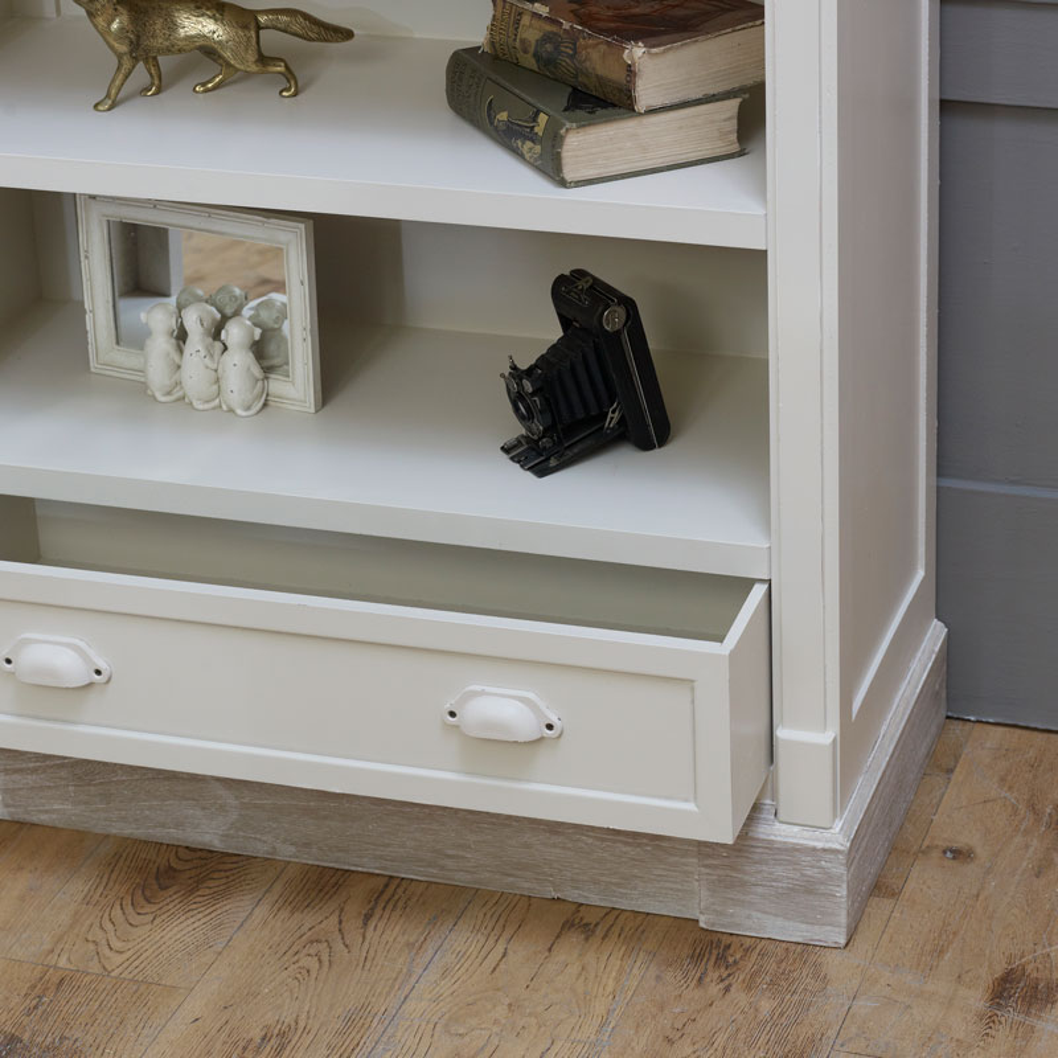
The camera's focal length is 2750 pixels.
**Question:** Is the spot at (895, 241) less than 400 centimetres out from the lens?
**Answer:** Yes.

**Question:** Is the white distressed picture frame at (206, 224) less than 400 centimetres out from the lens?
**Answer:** Yes.

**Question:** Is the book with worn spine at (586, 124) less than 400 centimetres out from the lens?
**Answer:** Yes.

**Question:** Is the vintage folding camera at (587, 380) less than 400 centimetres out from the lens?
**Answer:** Yes.

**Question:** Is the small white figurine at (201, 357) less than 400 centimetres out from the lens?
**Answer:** Yes.

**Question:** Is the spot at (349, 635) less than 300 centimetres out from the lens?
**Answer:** Yes.

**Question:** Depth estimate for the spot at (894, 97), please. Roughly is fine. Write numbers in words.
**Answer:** One hundred eighty-three centimetres.

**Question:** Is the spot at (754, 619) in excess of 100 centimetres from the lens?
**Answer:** Yes.

